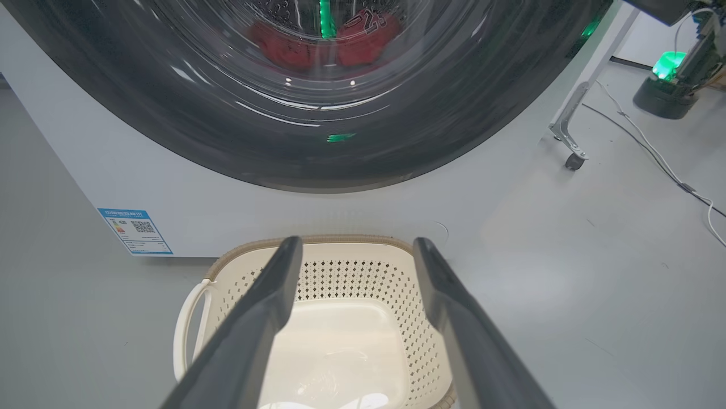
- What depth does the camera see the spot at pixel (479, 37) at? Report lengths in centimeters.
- Its depth is about 24.0 cm.
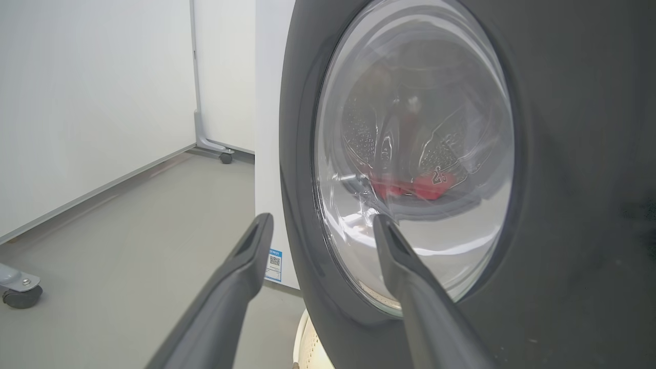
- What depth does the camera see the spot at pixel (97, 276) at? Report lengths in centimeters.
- Its depth is about 49.4 cm.
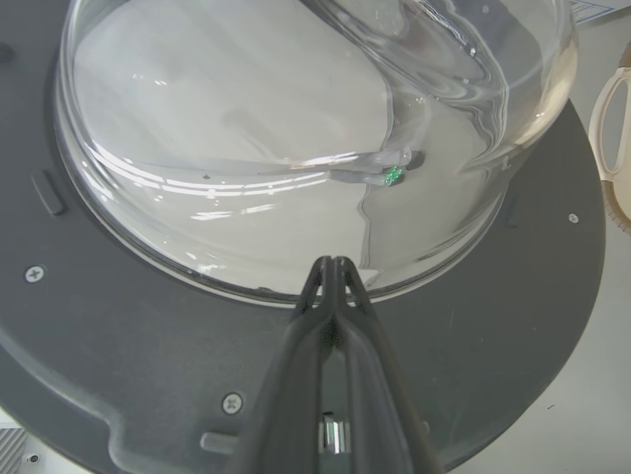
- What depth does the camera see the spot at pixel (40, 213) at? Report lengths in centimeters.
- Its depth is about 15.3 cm.
